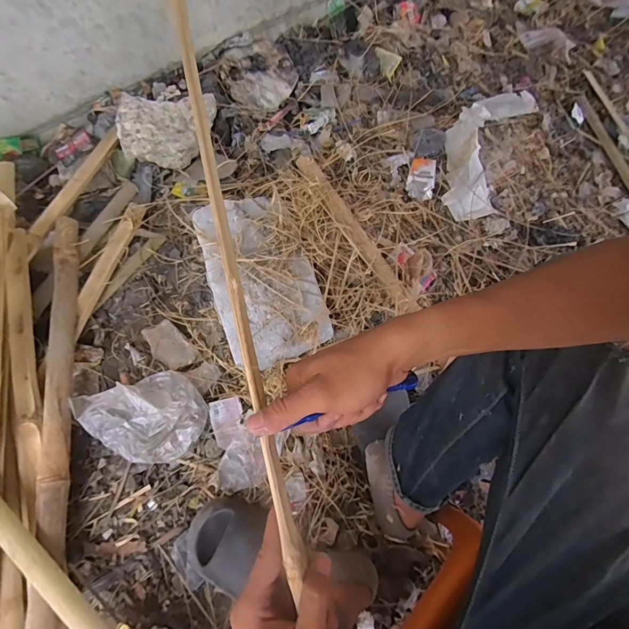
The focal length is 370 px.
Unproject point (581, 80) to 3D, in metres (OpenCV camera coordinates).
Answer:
(0.739, -0.649, 1.035)

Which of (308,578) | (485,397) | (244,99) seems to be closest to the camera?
(308,578)

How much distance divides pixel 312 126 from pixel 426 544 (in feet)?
3.193

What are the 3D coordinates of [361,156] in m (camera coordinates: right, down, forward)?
(0.121, -0.406, 0.959)

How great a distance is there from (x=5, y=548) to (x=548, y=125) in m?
1.433

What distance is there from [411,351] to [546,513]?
9.35 inches

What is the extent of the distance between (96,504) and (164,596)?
189 millimetres

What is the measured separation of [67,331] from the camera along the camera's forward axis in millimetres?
693

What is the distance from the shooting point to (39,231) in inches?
29.80

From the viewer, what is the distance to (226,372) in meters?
0.717

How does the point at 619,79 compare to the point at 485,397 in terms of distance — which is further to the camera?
the point at 619,79

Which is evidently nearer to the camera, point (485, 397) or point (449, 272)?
point (485, 397)

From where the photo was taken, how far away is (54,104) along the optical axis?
0.853 m

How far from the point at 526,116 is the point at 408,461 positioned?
974mm

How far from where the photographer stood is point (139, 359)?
73.4 cm

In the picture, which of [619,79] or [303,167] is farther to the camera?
[619,79]

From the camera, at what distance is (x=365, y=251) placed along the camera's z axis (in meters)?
0.780

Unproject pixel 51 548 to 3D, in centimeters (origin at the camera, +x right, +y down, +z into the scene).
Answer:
(-39.6, 35.4, 56.4)

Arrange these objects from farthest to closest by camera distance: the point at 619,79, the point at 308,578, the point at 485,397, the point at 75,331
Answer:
the point at 619,79
the point at 75,331
the point at 485,397
the point at 308,578

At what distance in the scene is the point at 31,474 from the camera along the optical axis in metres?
0.604

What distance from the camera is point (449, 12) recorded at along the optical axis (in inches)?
45.76

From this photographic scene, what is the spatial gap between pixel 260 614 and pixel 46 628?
481mm

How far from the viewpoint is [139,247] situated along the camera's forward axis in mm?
823
